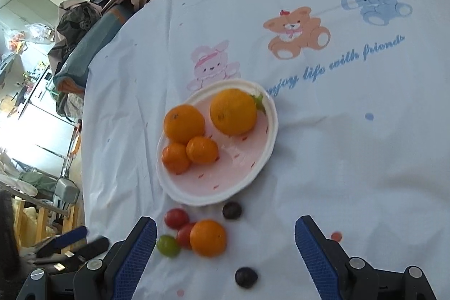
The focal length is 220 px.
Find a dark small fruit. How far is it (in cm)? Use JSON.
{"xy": [245, 276], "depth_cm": 20.8}
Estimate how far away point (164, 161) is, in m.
0.313
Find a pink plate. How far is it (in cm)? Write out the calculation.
Location: (243, 155)
Endpoints: (176, 201), (258, 85)
Size in pixels = √((258 - 176)² + (201 - 85)²) = 142 px
Physical size ≈ 19.4 cm
Depth = focal length × physical size / size in pixels = 220 × 19.4 / 142 = 30.1 cm
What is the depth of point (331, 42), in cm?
26.2
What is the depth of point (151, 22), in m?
0.587
